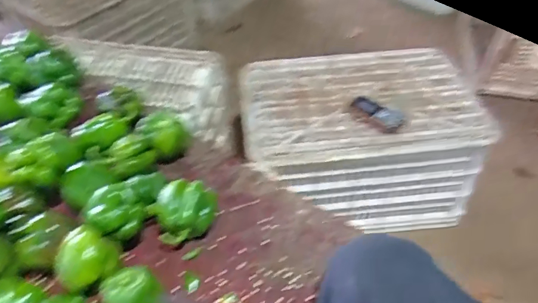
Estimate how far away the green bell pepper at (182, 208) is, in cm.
67.0
